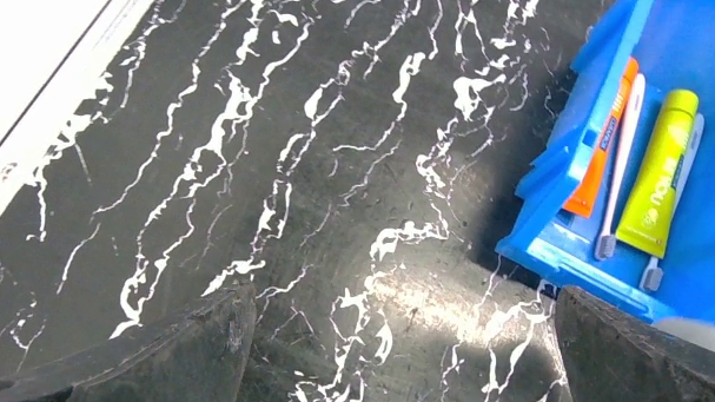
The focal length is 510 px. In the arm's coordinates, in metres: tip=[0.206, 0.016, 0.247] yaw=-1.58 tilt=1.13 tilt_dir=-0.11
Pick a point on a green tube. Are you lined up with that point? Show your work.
Green tube: at (643, 225)
Going straight down, the gripper lands at: (341, 335)
Gap right in the picture ~ 0.244 m
Gap up in the picture ~ 0.090 m
Picture right, in the arm's axes = (cos(yaw), sin(yaw)) = (cos(-1.58), sin(-1.58)) = (-0.009, -1.000)
Picture up, in the arm's axes = (-sin(yaw), cos(yaw)) = (1.000, -0.009)
Move = gap right * picture right + gap up * picture up = 0.244 * (-0.009, -1.000) + 0.090 * (1.000, -0.009) = (0.088, -0.245) m
New position = tip + move = (0.206, 0.016) + (0.088, -0.245) = (0.294, -0.229) m
Length of the move = sqrt(0.088**2 + (-0.245)**2) = 0.260 m
Lined up (within 0.02 m)? 0.260 >= 0.02, so no
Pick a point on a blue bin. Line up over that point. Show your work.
Blue bin: at (709, 45)
Going straight down, the gripper lands at: (341, 335)
Gap right in the picture ~ 0.282 m
Gap up in the picture ~ 0.228 m
Picture right, in the arm's axes = (cos(yaw), sin(yaw)) = (cos(-1.58), sin(-1.58)) = (-0.009, -1.000)
Picture up, in the arm's axes = (-sin(yaw), cos(yaw)) = (1.000, -0.009)
Move = gap right * picture right + gap up * picture up = 0.282 * (-0.009, -1.000) + 0.228 * (1.000, -0.009) = (0.225, -0.284) m
New position = tip + move = (0.206, 0.016) + (0.225, -0.284) = (0.431, -0.268) m
Length of the move = sqrt(0.225**2 + (-0.284)**2) = 0.362 m
Lined up already (within 0.02 m)? 0.362 >= 0.02, so no
